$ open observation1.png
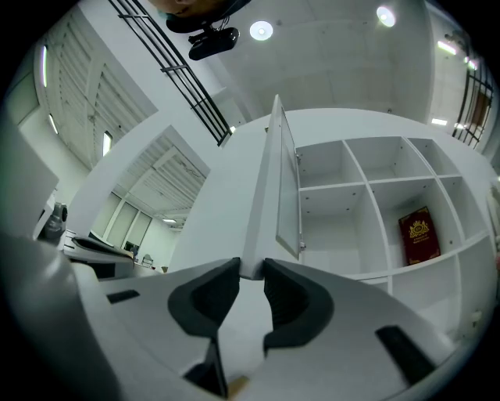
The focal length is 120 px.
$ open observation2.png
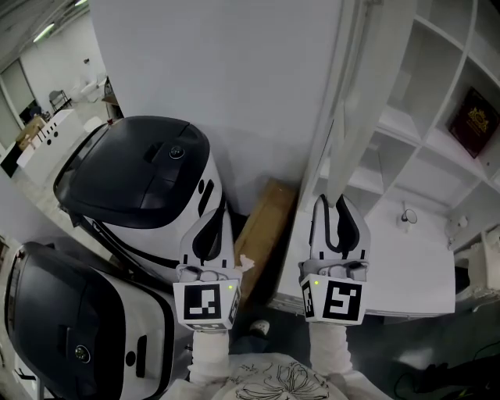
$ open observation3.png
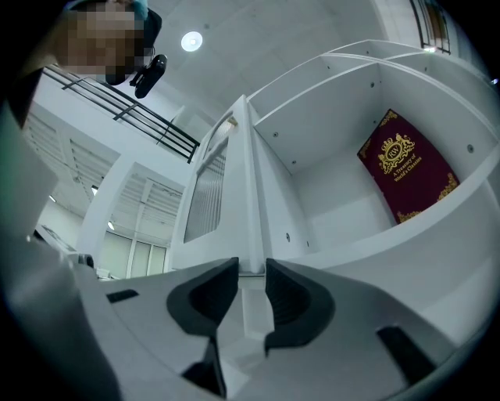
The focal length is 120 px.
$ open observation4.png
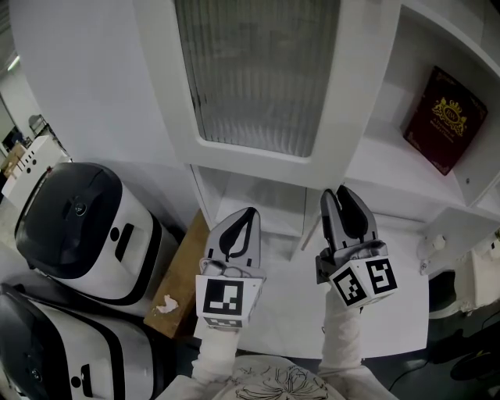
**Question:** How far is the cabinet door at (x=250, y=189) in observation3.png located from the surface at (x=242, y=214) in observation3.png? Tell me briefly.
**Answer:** About 0.033 m.

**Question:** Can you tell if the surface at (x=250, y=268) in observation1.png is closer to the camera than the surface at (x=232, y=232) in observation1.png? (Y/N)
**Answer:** Y

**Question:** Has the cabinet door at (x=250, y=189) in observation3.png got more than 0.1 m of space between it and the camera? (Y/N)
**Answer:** Y

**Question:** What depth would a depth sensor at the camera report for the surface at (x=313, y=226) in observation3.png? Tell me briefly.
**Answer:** It's about 0.325 m away.

